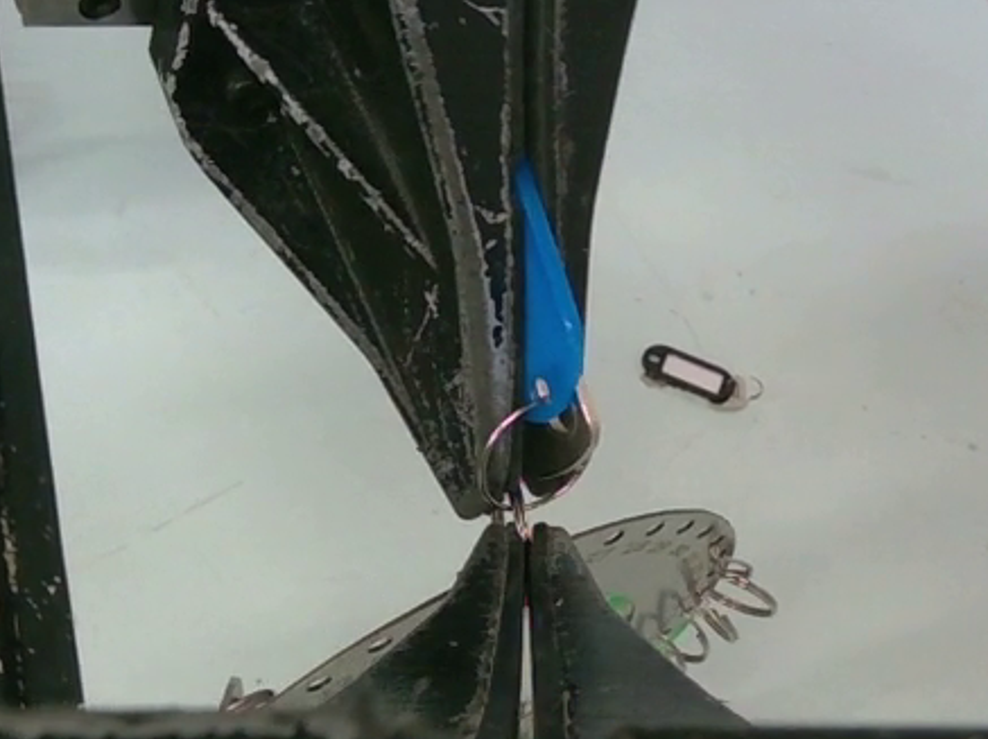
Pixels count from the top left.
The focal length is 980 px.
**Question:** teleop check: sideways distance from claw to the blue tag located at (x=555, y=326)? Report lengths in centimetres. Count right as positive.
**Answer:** 0.3

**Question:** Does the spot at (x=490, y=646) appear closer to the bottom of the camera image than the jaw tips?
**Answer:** yes

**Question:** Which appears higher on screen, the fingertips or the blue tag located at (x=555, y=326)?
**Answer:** the blue tag located at (x=555, y=326)

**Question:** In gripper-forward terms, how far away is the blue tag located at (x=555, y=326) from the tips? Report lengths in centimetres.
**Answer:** 0.9

